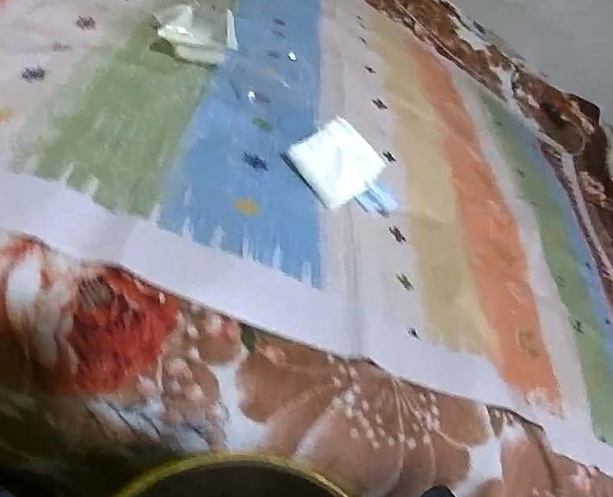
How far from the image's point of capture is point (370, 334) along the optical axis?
32.7 centimetres

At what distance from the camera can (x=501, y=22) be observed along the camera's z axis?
119.6 centimetres

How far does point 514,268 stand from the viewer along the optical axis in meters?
0.557

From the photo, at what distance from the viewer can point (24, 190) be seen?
0.824ft

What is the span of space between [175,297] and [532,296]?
449 mm

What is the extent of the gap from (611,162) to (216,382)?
1.376m

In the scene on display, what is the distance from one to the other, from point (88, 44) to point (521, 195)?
64.1 centimetres

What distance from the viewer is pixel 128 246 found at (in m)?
0.266

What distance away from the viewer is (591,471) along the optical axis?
1.397ft

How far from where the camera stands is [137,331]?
0.810 ft

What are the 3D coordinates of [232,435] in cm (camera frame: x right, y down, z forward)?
(-4.2, 10.9, 26.9)

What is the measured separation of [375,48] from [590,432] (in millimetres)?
629

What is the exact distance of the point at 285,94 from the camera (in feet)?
1.624

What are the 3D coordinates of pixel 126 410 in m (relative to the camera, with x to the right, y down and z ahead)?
(-0.101, 0.090, 0.250)

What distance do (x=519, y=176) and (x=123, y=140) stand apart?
68.3 cm

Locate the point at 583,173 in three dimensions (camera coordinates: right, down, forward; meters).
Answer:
(0.736, -0.234, 1.144)

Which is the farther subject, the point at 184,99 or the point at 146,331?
the point at 184,99

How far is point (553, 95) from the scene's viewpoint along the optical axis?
4.022 feet

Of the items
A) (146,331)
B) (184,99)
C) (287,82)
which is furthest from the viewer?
(287,82)

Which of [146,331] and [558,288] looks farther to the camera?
[558,288]

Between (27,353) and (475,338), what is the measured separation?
343 mm

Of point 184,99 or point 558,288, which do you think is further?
point 558,288

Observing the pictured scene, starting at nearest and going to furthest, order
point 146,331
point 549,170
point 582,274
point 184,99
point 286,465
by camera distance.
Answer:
point 146,331 < point 286,465 < point 184,99 < point 582,274 < point 549,170
